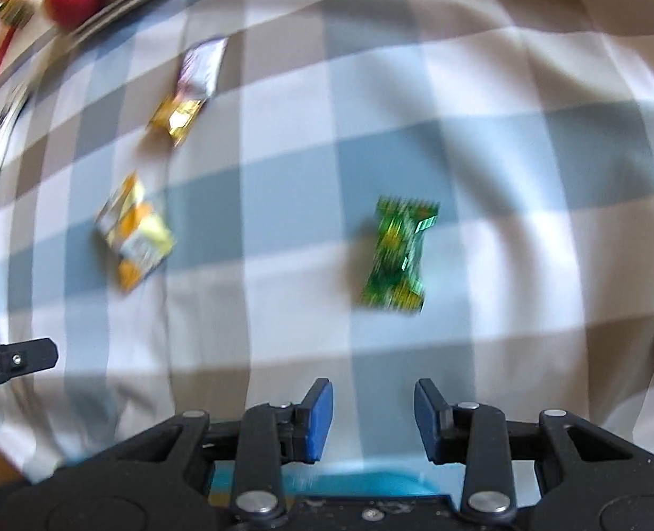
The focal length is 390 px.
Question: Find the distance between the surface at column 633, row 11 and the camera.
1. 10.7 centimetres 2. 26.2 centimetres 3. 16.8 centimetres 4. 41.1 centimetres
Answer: 3

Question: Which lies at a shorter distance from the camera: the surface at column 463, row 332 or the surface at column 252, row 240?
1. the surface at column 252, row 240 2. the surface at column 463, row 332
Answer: 2

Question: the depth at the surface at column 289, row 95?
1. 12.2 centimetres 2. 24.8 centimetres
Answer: 2

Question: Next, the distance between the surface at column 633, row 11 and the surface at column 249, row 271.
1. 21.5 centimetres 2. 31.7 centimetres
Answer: 2

